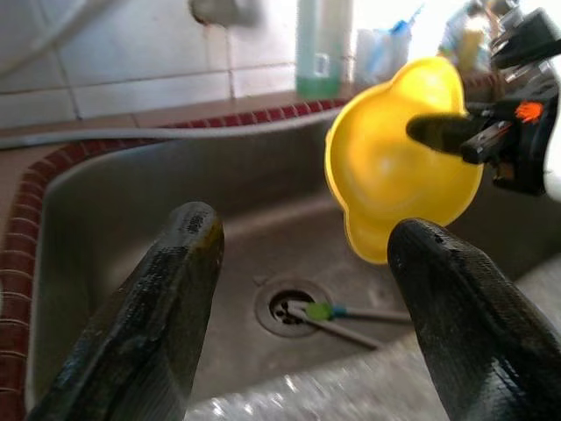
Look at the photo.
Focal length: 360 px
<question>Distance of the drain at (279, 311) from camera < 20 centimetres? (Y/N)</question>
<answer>N</answer>
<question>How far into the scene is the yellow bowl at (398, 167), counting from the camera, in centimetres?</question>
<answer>It's 28.4 centimetres away.</answer>
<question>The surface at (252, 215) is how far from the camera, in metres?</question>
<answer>Close to 0.473 metres.</answer>
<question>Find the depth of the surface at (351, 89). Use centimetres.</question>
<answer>51.8 centimetres from the camera.</answer>
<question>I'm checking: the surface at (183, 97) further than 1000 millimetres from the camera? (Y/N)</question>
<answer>N</answer>
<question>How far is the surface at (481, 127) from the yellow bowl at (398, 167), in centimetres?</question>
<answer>Close to 7.8 centimetres.</answer>
